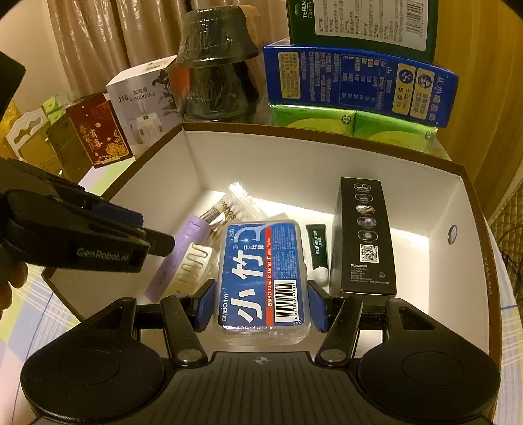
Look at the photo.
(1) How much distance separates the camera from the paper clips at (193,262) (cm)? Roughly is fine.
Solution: About 23 cm.
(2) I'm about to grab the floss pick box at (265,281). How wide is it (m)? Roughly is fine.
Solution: About 0.05 m.
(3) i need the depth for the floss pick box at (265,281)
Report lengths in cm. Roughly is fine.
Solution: About 13 cm.
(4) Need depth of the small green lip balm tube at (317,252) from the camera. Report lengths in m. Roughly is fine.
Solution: About 0.26 m.
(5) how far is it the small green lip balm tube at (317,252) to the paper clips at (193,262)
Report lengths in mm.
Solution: About 131 mm.
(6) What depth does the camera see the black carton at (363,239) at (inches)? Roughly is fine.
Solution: About 7 in.
